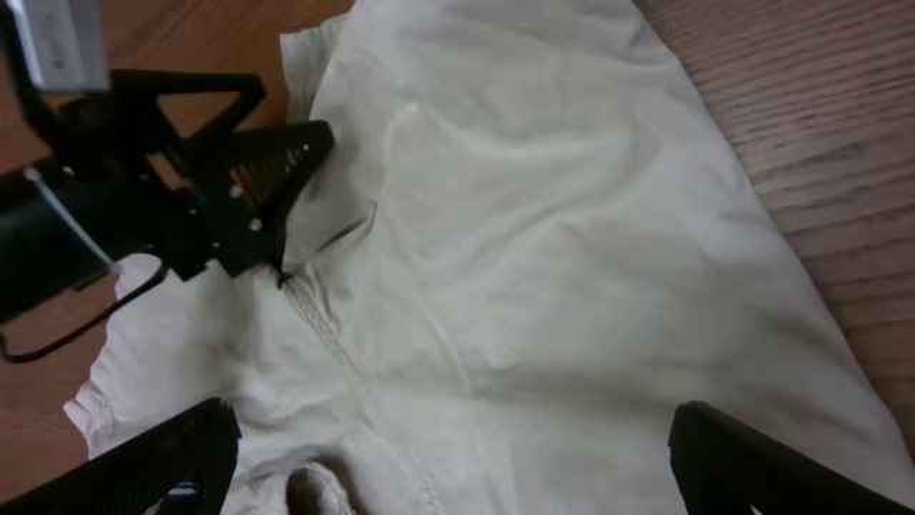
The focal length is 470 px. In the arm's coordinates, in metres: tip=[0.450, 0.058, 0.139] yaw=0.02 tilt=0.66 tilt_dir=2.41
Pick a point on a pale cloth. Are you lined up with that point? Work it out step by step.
Pale cloth: at (561, 288)
Going straight down, the gripper lands at: (603, 330)
Gap right in the image ≈ -0.022 m
Gap up in the image ≈ 0.019 m
Image right, in the arm's axes = (cos(yaw), sin(yaw)) = (cos(0.02), sin(0.02)) = (1.000, 0.020)
Image up, in the arm's axes = (-sin(yaw), cos(yaw)) = (-0.020, 1.000)
Move = gap right × image right + gap up × image up = -0.022 × (1.000, 0.020) + 0.019 × (-0.020, 1.000) = (-0.022, 0.019) m
New position = tip + move = (0.450, 0.058) + (-0.022, 0.019) = (0.428, 0.077) m
Distance to move = √((-0.022)² + 0.019²) = 0.029 m
Lined up (within 0.02 m)? 0.029 ≥ 0.02, so no
